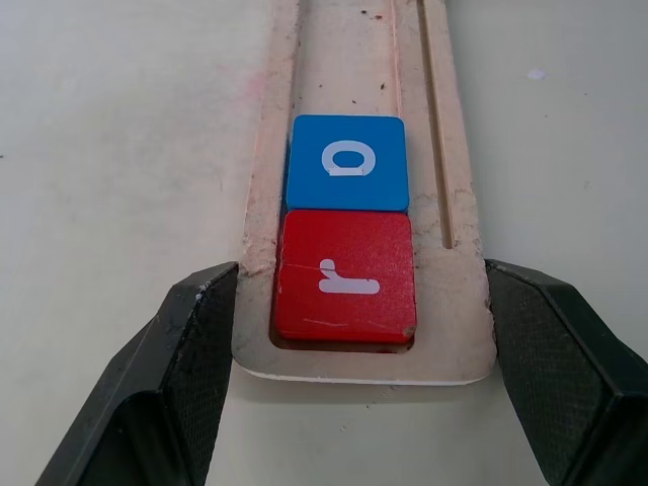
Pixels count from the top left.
Depth reading at the spot at (193, 120) in inches? Answer: Looks like 4.8 inches.
Depth reading at the spot at (521, 315) in inches? Answer: Looks like 3.3 inches.
Depth reading at the spot at (436, 69) in inches? Answer: Looks like 4.8 inches.
Depth reading at the spot at (64, 276) in inches? Answer: Looks like 4.0 inches.
Depth reading at the spot at (297, 218) in inches? Answer: Looks like 3.8 inches.
Depth reading at the spot at (155, 266) in inches? Answer: Looks like 4.1 inches.
Tell me the distance from the viewpoint to the spot at (553, 322). (Unit: inches) Answer: Around 2.8 inches.
